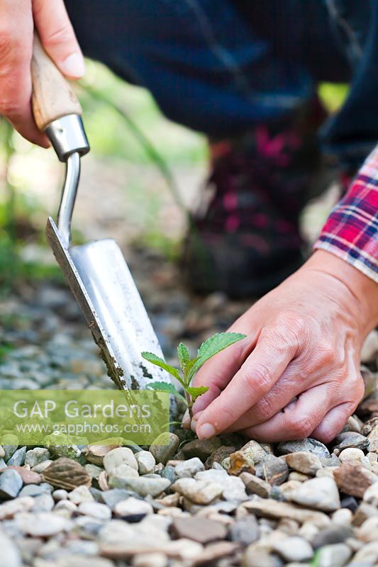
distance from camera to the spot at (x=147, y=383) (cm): 64.1
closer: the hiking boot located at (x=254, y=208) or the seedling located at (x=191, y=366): seedling
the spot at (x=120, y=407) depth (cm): 66.2
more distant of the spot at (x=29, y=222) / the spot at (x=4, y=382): spot at (x=29, y=222)
